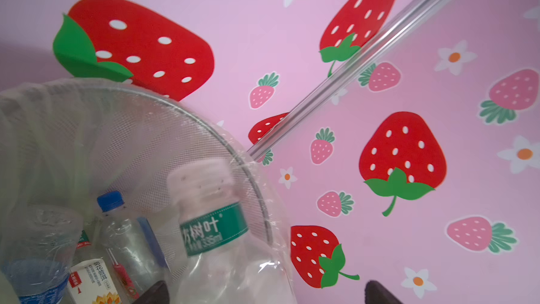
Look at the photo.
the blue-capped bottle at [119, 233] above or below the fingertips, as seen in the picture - Above
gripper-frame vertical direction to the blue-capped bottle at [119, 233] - Down
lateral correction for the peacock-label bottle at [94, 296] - Left 23.2 cm
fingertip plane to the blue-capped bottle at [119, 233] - 18.9 cm
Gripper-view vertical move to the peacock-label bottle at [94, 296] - Down
